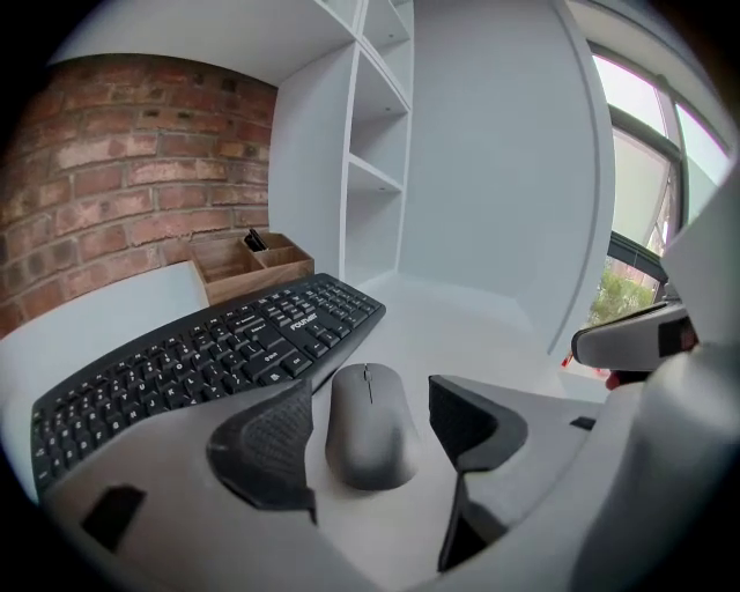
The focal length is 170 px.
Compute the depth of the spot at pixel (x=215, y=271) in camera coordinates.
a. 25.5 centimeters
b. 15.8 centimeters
a. 25.5 centimeters
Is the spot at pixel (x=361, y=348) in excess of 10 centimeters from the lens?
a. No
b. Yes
b. Yes
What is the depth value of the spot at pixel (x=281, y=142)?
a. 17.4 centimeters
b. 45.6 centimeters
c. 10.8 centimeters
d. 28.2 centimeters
d. 28.2 centimeters
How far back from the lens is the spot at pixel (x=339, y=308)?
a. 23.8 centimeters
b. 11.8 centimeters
a. 23.8 centimeters
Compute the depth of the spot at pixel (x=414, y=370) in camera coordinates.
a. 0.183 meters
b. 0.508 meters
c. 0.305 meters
a. 0.183 meters
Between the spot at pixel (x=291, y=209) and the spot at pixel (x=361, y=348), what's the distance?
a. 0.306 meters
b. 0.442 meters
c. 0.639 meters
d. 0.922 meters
a. 0.306 meters
